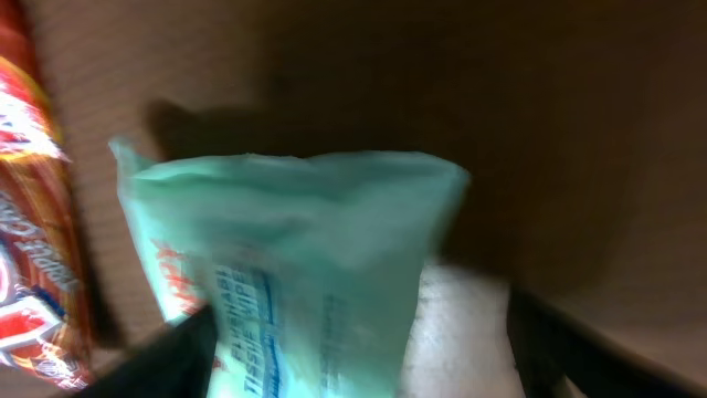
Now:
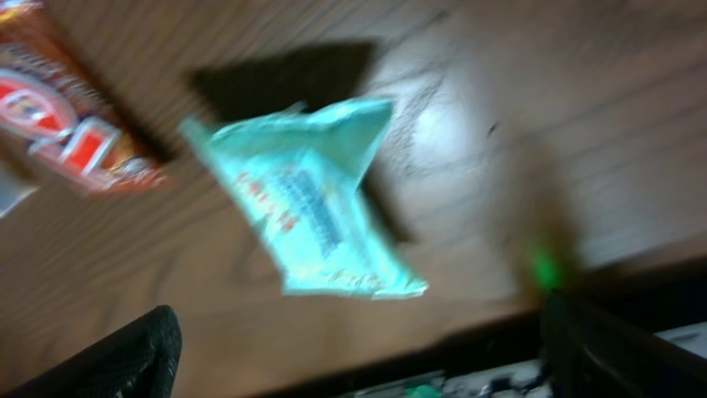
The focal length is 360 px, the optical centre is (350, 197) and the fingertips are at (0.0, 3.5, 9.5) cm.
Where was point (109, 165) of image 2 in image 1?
[23, 356]
